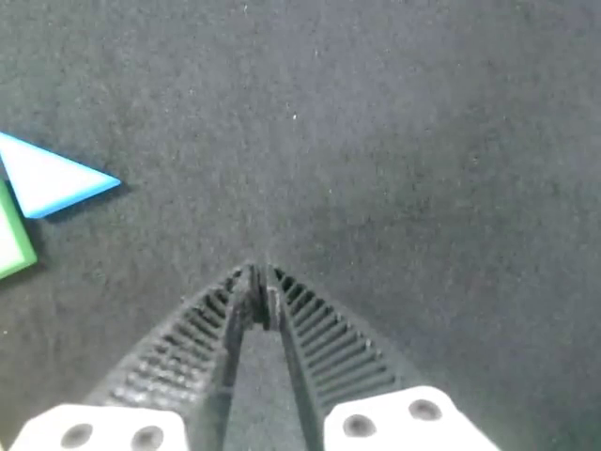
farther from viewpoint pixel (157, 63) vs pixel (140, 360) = Pixel (157, 63)
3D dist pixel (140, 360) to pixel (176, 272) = 0.074 m
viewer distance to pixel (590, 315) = 0.155 m
